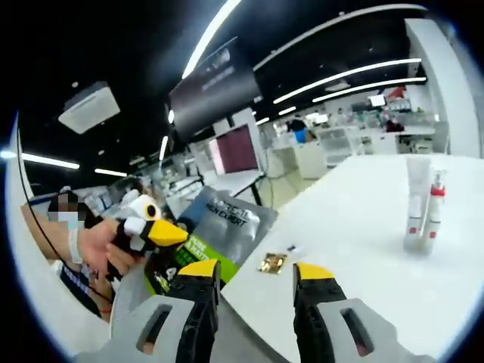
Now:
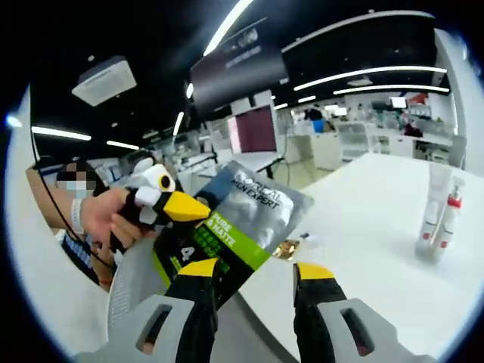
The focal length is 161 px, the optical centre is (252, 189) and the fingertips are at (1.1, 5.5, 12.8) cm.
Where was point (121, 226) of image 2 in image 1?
[115, 254]
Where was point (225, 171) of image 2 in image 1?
[200, 196]
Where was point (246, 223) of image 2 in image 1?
[219, 242]
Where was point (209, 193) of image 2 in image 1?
[187, 219]
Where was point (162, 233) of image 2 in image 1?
[151, 258]
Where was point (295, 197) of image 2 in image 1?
[261, 213]
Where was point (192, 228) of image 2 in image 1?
[174, 251]
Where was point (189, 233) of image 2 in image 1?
[171, 255]
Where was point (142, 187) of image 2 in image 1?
[129, 218]
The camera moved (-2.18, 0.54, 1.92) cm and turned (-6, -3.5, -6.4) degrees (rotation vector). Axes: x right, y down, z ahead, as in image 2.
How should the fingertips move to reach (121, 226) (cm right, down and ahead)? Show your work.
Same point in image 1: (115, 254)
Lens distortion: too large to triangulate
Estimated depth ≈ 16.3 cm
Right of the camera ≈ -18.2 cm
Down from the camera ≈ 5.1 cm
Offset = (right, down, depth) − fingertips = (-18.2, 5.1, 16.3) − (1.1, 5.5, 12.8) = (-19.3, -0.4, 3.5) cm
Between the fingers? no
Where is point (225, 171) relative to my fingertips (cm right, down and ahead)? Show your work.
Same point in image 1: (200, 196)
Lens distortion: too large to triangulate
Estimated depth ≈ 18.9 cm
Right of the camera = (x − centre x) × depth / focal length = (225 − 252) × 18.9 / 161 = -3.2 cm
Down from the camera = (y − centre y) × depth / focal length = (171 − 189) × 18.9 / 161 = -2.1 cm
Offset = (right, down, depth) − fingertips = (-3.2, -2.1, 18.9) − (1.1, 5.5, 12.8) = (-4.3, -7.6, 6.1) cm
Between the fingers? no
